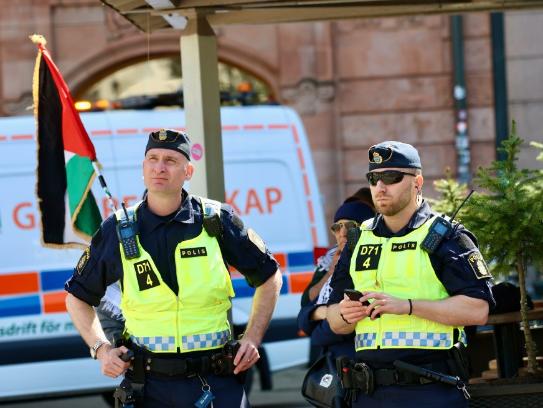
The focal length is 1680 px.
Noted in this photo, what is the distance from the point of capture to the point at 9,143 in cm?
1383

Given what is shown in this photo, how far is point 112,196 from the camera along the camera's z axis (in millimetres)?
13914

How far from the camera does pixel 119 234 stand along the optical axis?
6.95 meters

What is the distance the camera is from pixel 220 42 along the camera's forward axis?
24.0 meters

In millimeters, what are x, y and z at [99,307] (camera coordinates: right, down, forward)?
(-977, 587, 9557)

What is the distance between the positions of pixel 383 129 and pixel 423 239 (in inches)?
682

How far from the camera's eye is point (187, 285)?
22.6 feet

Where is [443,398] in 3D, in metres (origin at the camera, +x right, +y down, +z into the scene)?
(0.69, 0.78, 6.73)

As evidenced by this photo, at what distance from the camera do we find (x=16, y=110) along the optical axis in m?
23.7

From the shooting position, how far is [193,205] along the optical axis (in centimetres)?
730

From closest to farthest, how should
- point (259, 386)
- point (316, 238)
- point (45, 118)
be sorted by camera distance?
point (45, 118) < point (316, 238) < point (259, 386)

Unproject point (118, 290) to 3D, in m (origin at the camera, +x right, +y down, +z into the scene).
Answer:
(-0.86, 0.49, 9.47)

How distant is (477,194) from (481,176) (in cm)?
43

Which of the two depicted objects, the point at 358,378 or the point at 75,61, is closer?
the point at 358,378

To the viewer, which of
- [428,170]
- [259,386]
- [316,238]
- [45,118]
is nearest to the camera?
[45,118]

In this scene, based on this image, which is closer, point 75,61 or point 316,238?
point 316,238

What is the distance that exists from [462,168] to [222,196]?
45.8 ft

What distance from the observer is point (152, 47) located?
956 inches

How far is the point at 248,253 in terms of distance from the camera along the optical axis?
7.34 metres

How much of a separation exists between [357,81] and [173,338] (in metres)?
17.3

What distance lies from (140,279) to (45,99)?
3.20m

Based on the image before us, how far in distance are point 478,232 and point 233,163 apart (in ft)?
19.0

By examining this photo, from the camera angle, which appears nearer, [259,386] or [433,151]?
[259,386]
